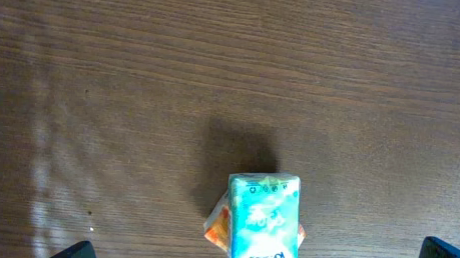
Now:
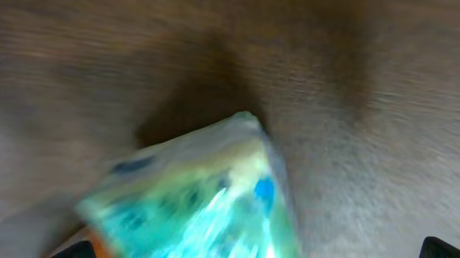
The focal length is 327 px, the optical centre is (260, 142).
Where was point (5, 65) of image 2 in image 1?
[246, 126]
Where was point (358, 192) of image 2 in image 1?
[374, 179]
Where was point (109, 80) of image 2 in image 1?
[281, 131]
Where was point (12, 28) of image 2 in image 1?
[253, 114]
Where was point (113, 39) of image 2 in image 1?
[286, 117]
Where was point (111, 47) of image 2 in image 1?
[284, 120]
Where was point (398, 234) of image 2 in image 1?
[394, 202]
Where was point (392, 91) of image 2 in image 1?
[382, 134]
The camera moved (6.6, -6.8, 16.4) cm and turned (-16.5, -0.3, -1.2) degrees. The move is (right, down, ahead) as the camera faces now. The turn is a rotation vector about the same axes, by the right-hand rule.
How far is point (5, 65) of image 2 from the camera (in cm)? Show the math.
Match in image 1: (246, 126)
Lens distortion: small
With the camera's turn undone = (246, 126) rotated by (16.5, 0.3, 1.2) degrees = (248, 27)
Shift in x = 248 - 5 = 243 px
Pixels from centre = 248 - 260 = -12 px
Depth = (focal length · move right - pixels from centre · move ahead) / shift = (327 · 6.6 - (-12) · 16.4) / 243 = (2158.2 - (-196.8)) / 243 = 2355 / 243 = 9.7 cm
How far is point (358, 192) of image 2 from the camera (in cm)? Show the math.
Match in image 1: (374, 179)
Lens distortion: small
With the camera's turn undone = (374, 179) rotated by (16.5, 0.3, 1.2) degrees = (377, 87)
Shift in y = 87 - 192 = -105 px
Pixels from centre = 87 - 142 = -55 px
Depth = (focal length · move down - pixels from centre · move ahead) / shift = (327 · (-6.8) - (-55) · 16.4) / (-105) = (-2223.6 - (-902)) / (-105) = -1321.6 / (-105) = 12.6 cm
